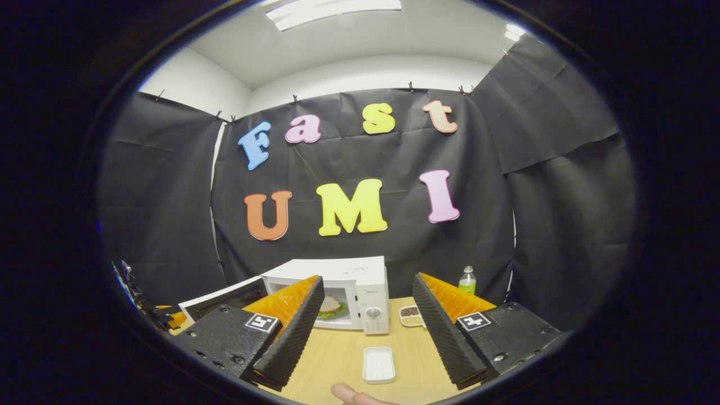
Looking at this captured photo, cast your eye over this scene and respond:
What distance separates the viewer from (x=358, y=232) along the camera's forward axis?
0.92 m

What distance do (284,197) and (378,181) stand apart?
0.54 m

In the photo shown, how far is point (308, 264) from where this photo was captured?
2.302 ft

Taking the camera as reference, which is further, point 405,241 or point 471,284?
point 405,241

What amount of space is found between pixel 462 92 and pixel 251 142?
157.3 cm

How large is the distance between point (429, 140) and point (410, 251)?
0.70m

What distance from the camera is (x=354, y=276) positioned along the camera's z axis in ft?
1.70

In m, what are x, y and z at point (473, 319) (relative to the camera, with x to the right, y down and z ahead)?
(0.059, 0.068, 0.062)

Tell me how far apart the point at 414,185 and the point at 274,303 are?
0.91 m

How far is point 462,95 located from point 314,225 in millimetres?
1422

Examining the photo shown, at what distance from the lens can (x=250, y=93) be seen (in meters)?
1.42

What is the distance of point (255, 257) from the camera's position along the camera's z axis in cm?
91.7

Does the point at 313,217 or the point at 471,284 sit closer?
the point at 471,284

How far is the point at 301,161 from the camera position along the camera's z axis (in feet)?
3.24

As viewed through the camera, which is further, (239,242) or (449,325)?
(239,242)

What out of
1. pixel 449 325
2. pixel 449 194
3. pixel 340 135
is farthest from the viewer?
pixel 340 135

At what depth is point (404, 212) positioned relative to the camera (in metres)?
0.90

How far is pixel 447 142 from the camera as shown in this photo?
0.91 metres

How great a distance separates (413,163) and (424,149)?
0.12 metres

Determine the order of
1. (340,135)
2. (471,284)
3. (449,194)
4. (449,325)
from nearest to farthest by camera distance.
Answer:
1. (449,325)
2. (471,284)
3. (449,194)
4. (340,135)

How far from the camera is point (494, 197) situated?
80.4cm

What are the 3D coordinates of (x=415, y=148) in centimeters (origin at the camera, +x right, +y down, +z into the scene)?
(29.7, -36.4, 92.4)

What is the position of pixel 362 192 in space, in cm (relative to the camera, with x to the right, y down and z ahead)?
(0.2, -8.2, 95.1)
